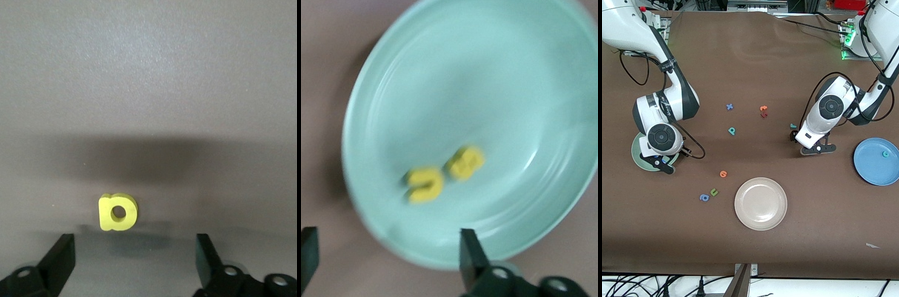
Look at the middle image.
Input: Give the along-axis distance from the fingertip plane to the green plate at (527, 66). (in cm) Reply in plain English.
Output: Counting only the direction the gripper points, the green plate at (527, 66) is ahead of the jaw tips by 5.6 centimeters.
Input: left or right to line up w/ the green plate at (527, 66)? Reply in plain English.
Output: With respect to the fingers, the green plate at (527, 66) is located on the right.
